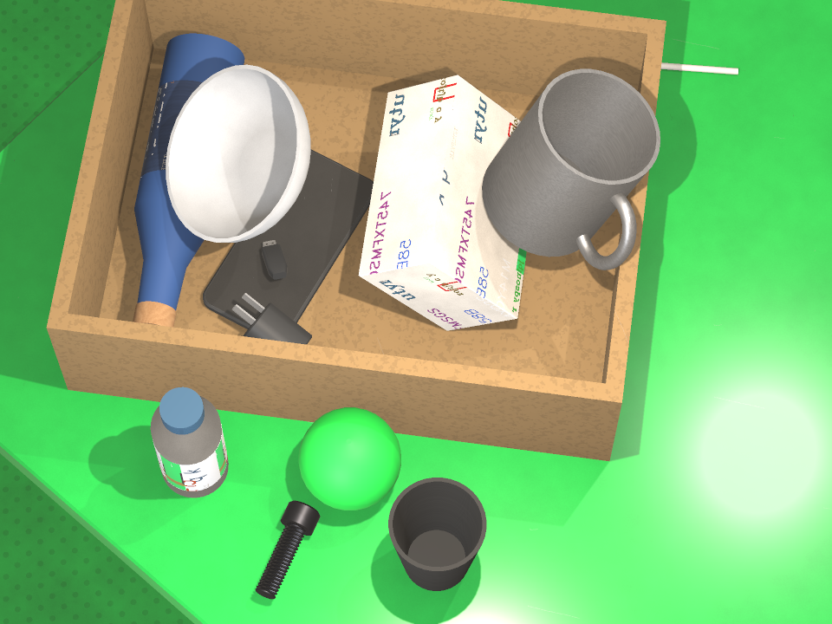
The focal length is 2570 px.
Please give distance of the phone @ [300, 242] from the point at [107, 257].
approximately 0.14 metres
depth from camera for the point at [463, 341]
approximately 1.90 metres
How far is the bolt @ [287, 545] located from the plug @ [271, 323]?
approximately 0.16 metres
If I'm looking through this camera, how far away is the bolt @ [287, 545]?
approximately 1.82 metres
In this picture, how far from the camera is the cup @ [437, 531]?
approximately 1.84 metres
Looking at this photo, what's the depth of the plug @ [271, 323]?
approximately 1.86 metres
